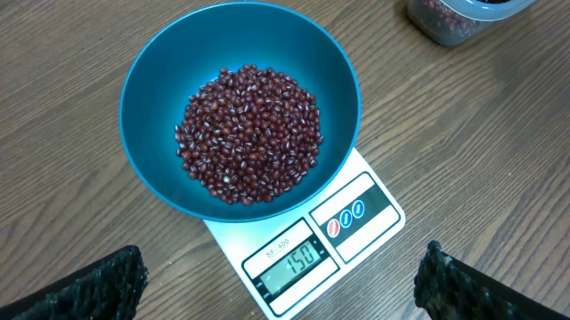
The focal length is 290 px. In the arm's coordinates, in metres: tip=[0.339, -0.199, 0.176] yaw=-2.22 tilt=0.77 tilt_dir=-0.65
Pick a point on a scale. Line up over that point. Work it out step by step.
Scale: pixel (291, 252)
Spot straight below the gripper: (283, 258)
Offset right in the picture: about 0.007 m
Offset up in the picture: about 0.005 m
Picture right, in the arm's axes = (cos(yaw), sin(yaw)) = (cos(-2.22), sin(-2.22)) = (-0.605, -0.797)
Picture up, in the arm's axes = (-sin(yaw), cos(yaw)) = (0.797, -0.605)
Move = offset right * picture right + offset up * picture up = 0.007 * (-0.605, -0.797) + 0.005 * (0.797, -0.605) = (0.000, -0.009) m
Goal = tip + move = (0.339, -0.199) + (0.000, -0.009) = (0.339, -0.208) m
Distance to move = sqrt(0.000^2 + (-0.009)^2) = 0.009 m
Lined up before the move (within 0.02 m)? 0.009 < 0.02, so yes
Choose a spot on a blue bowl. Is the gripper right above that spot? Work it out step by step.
Blue bowl: pixel (232, 35)
Spot straight below the gripper: (283, 258)
Offset right in the picture: about -0.044 m
Offset up in the picture: about 0.181 m
Picture right, in the arm's axes = (cos(yaw), sin(yaw)) = (cos(-2.22), sin(-2.22)) = (-0.605, -0.797)
Picture up, in the arm's axes = (-sin(yaw), cos(yaw)) = (0.797, -0.605)
Move = offset right * picture right + offset up * picture up = -0.044 * (-0.605, -0.797) + 0.181 * (0.797, -0.605) = (0.171, -0.074) m
Goal = tip + move = (0.339, -0.199) + (0.171, -0.074) = (0.510, -0.273) m
Distance to move = sqrt(0.171^2 + (-0.074)^2) = 0.186 m
Lined up (within 0.02 m)? 0.186 >= 0.02, so no
